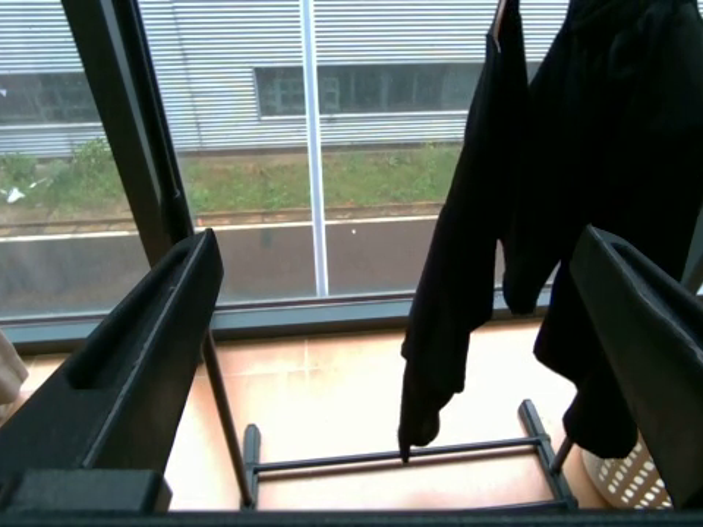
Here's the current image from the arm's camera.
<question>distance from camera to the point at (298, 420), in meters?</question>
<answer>1.355 m</answer>
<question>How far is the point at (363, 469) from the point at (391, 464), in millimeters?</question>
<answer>74 mm</answer>
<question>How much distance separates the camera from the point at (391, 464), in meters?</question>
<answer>1.235 m</answer>
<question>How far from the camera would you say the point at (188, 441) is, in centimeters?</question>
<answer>130.2 cm</answer>
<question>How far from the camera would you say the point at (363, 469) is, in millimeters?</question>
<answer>1234 mm</answer>
